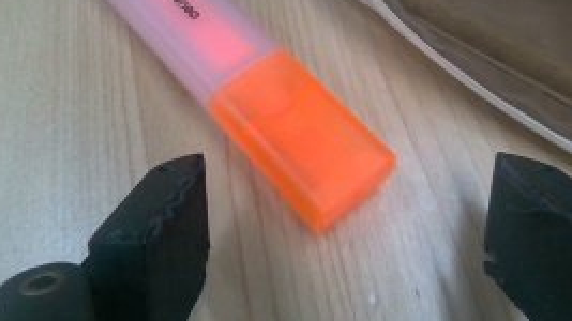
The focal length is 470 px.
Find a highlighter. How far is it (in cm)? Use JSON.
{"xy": [320, 155], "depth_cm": 10.2}
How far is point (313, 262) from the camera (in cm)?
10.6
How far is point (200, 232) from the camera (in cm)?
8.5
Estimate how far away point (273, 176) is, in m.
0.10
